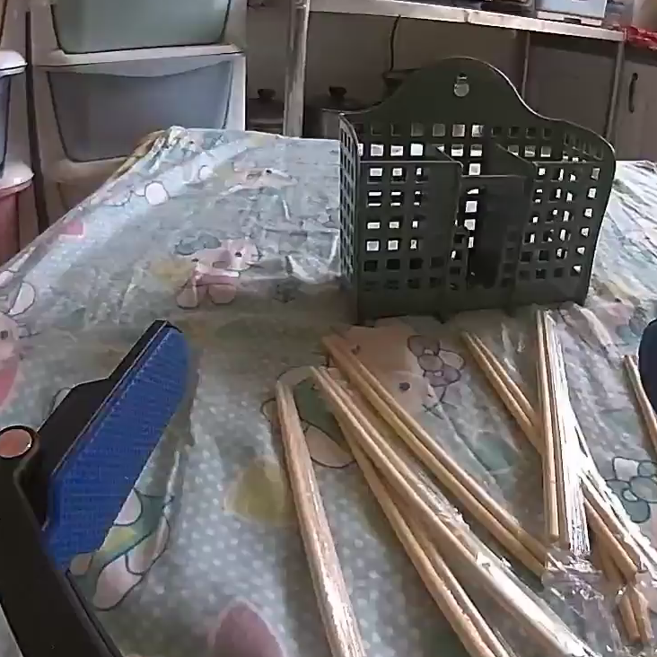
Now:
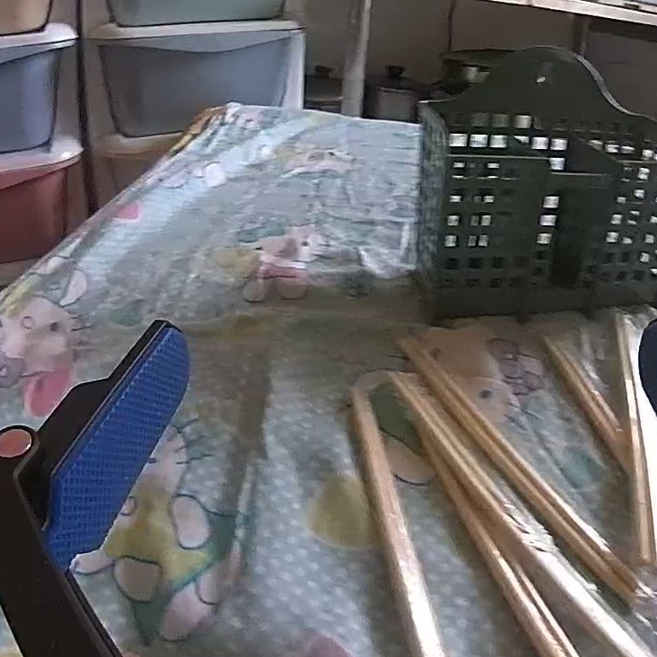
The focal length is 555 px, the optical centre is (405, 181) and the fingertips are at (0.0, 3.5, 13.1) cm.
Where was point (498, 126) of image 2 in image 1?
[415, 135]
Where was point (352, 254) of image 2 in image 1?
[282, 262]
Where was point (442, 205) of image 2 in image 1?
[361, 211]
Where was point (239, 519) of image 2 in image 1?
[166, 499]
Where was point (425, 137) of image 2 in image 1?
[344, 148]
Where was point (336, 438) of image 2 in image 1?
[259, 427]
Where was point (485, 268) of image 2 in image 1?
[403, 270]
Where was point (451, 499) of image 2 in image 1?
[366, 482]
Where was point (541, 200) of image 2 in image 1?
[460, 204]
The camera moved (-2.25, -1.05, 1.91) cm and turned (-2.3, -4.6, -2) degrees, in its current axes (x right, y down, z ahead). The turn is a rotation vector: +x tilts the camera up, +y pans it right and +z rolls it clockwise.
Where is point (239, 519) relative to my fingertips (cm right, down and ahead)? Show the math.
In image 1: (166, 499)
Lens distortion: significant, but it mostly cancels in the depth
Without the rotation = (166, 499) rotated by (2.3, 4.6, 2) degrees = (212, 454)
Disparity in y = 454 - 519 = -65 px
Pixels from centre = 454 - 181 = 273 px
Depth = (focal length * move down - pixels from centre * move ahead) / disparity = (555 * (-1.05) - 273 * 1.91) / (-65) = (-582.75 - 521.43) / (-65) = -1104.18 / (-65) = 17.0 cm
Right of the camera ~ -6.1 cm
Down from the camera ~ 12.5 cm
From the fingertips = (right, down, depth) - fingertips = (-6.1, 12.5, 17.0) - (0.0, 3.5, 13.1) = (-6.1, 9.0, 3.9) cm
Would closing now pinch that exact spot? no
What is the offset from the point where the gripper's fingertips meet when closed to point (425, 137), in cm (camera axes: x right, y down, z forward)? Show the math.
In image 1: (344, 148)
Lens distortion: small
Without the rotation = (344, 148) rotated by (2.3, 4.6, 2) degrees = (390, 124)
Disparity in x = 390 - 425 = -35 px
Pixels from centre = 390 - 405 = -15 px
Depth = (focal length * move right - pixels from centre * move ahead) / disparity = (555 * (-2.25) - (-15) * 1.91) / (-35) = (-1248.75 - (-28.65)) / (-35) = -1220.1 / (-35) = 34.9 cm
Right of the camera = (x - centre x) * depth / focal length = (425 - 405) * 34.9 / 555 = 1.3 cm
Down from the camera = (y - centre y) * depth / focal length = (137 - 181) * 34.9 / 555 = -2.8 cm
From the fingertips = (right, down, depth) - fingertips = (1.3, -2.8, 34.9) - (0.0, 3.5, 13.1) = (1.3, -6.3, 21.8) cm
Would closing now pinch that exact spot? no
